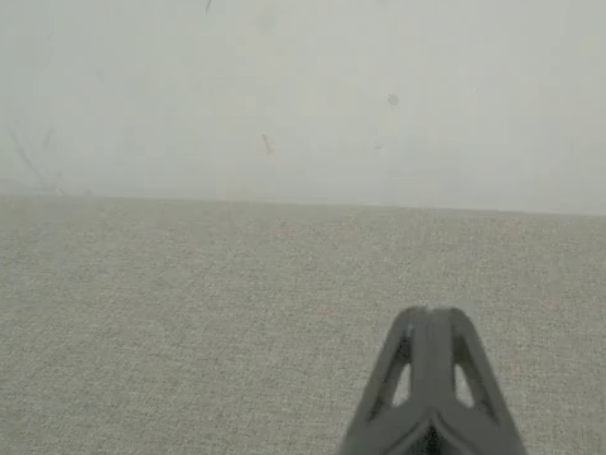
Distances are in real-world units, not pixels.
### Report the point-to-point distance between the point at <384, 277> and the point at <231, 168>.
33.2 centimeters

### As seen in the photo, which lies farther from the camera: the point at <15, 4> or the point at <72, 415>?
the point at <15, 4>

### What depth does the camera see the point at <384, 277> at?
38.1 centimeters

